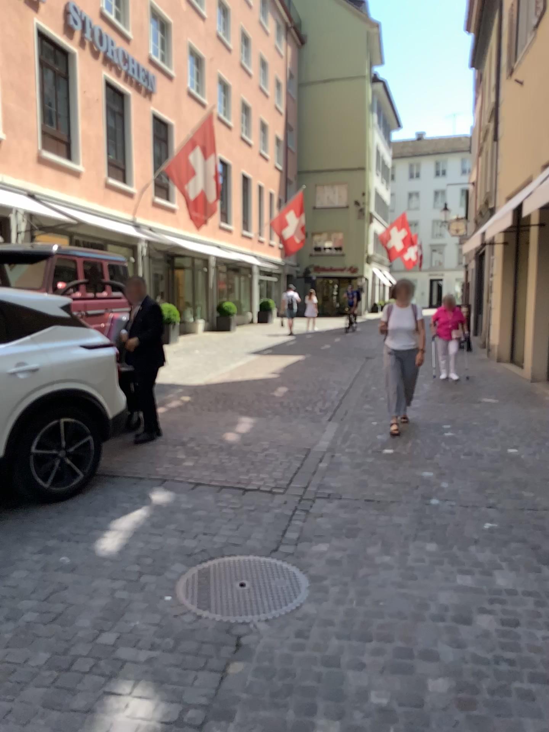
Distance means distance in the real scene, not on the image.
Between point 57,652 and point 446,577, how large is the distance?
199 centimetres

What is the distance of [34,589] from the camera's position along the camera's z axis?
3.12 meters

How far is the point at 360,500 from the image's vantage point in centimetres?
451

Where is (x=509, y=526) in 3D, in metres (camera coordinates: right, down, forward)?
(1.54, 1.07, 3.96)

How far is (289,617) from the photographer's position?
9.54ft

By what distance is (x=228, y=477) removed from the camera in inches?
195

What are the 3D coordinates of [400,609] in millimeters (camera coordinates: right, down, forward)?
(614, 1208, 2955)

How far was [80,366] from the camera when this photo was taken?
4531 mm

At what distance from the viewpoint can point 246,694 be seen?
2344 mm

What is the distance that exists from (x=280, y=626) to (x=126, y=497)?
2003mm

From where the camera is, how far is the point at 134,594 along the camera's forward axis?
3076 mm

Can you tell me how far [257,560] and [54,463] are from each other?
1.84 metres

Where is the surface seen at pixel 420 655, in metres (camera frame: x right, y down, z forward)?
(0.62, 1.25, 2.57)

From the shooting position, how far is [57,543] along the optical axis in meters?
3.67

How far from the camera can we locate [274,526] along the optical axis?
4039mm

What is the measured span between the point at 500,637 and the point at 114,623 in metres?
1.76

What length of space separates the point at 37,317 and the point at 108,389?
787 millimetres
